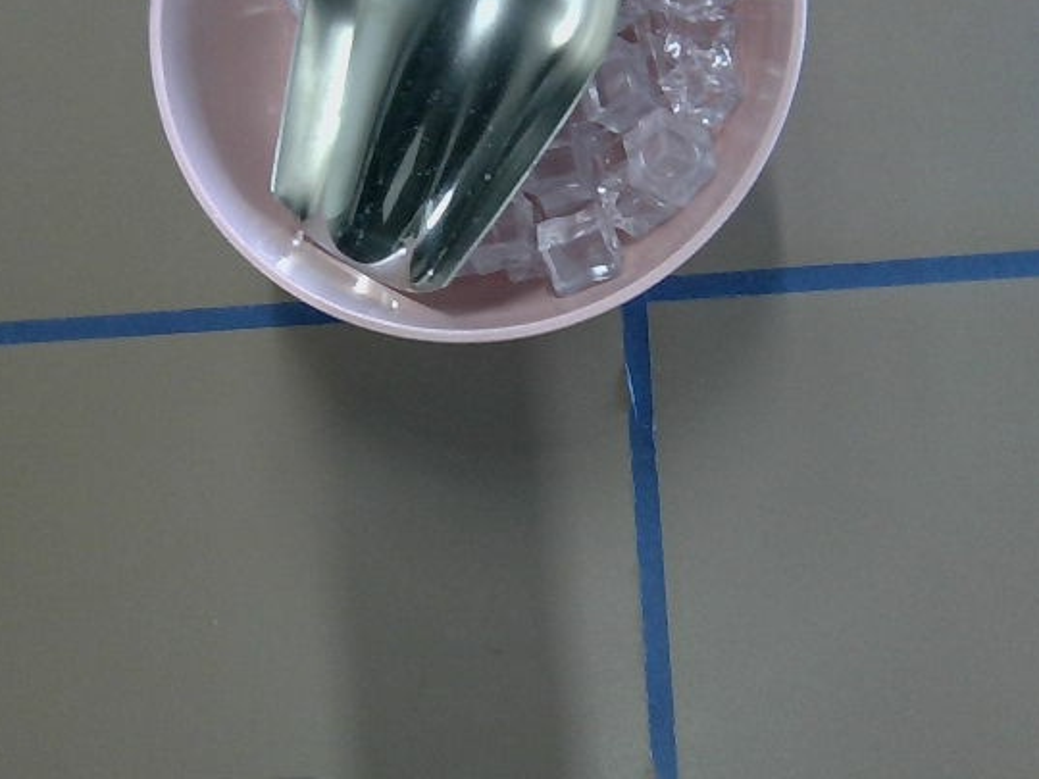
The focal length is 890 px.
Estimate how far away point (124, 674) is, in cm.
36.8
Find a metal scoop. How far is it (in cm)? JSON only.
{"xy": [456, 24], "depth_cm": 27.9}
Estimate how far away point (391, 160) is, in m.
0.291
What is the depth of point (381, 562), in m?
0.357
